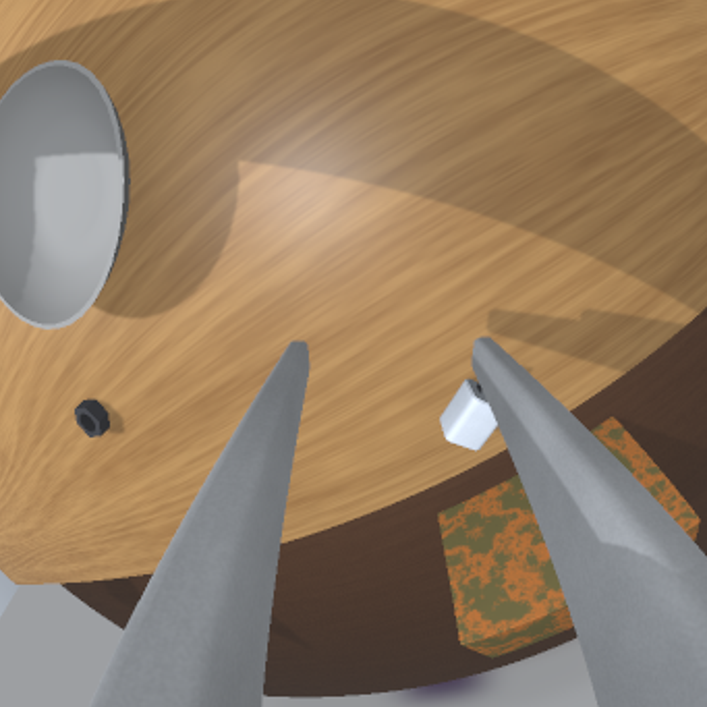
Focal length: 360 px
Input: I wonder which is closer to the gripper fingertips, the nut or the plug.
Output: Go with the plug.
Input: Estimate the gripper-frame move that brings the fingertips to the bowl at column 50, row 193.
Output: It's 20.9 centimetres left, 7.0 centimetres up and 7.8 centimetres forward.
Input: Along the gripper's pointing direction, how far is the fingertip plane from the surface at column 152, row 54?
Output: Close to 8.3 centimetres.
